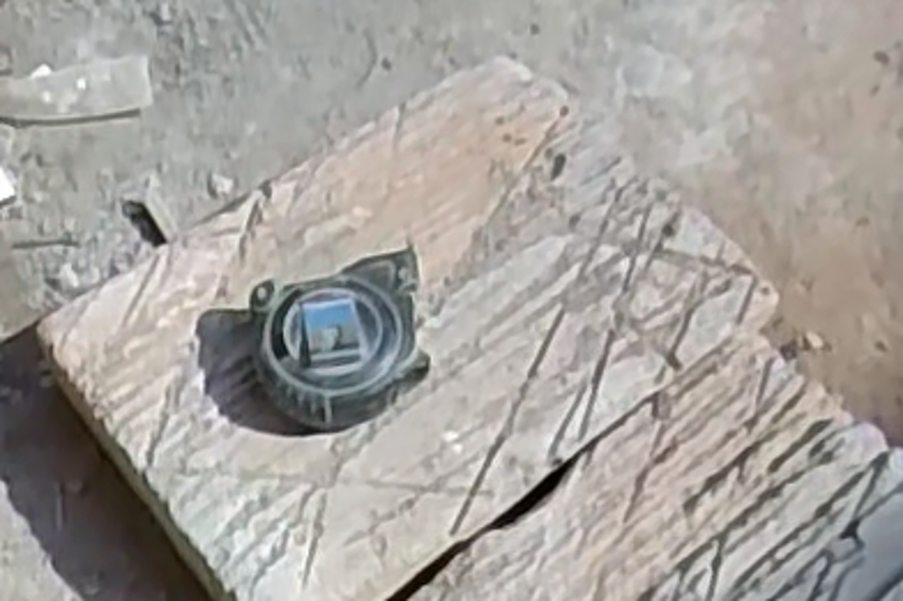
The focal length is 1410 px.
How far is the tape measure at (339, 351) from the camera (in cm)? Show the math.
Edges: (252, 365), (417, 325)
Actual size ~ 7.7 cm
Size in pixels = sqrt((417 - 252)**2 + (365 - 325)**2) = 170 px
Depth = focal length * actual size / size in pixels = 1410 * 7.7 / 170 = 63.9 cm
